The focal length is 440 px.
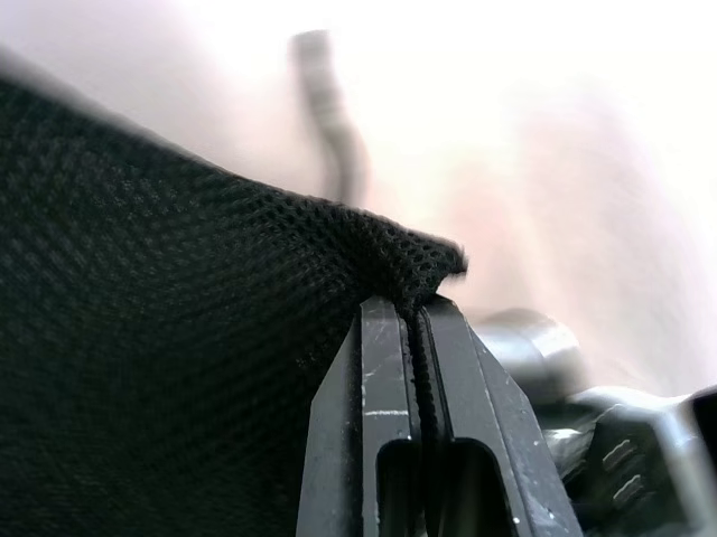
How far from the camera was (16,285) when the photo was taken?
82 mm

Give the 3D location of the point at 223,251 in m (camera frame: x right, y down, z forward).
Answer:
(-0.029, -0.004, 0.093)

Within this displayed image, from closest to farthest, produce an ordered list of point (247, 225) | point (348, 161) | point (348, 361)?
point (348, 361) < point (247, 225) < point (348, 161)

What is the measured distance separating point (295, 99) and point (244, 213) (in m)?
0.085

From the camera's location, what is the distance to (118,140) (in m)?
0.088

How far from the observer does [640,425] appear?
13.8 centimetres

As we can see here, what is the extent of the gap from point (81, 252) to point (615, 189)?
0.305 meters

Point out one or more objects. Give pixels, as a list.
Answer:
- silver cup (537,348)

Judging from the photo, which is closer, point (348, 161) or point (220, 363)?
point (220, 363)

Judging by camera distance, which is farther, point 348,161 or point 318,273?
point 348,161

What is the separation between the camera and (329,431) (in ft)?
0.192

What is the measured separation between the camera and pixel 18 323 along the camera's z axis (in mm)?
82

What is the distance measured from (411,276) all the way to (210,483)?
2.29 inches

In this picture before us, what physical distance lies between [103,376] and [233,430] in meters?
0.028

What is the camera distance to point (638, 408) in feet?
0.462

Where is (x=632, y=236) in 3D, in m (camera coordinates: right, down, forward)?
(0.182, -0.024, 0.292)

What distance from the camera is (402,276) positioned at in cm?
8.2

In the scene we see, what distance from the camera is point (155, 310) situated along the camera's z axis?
9.1 centimetres
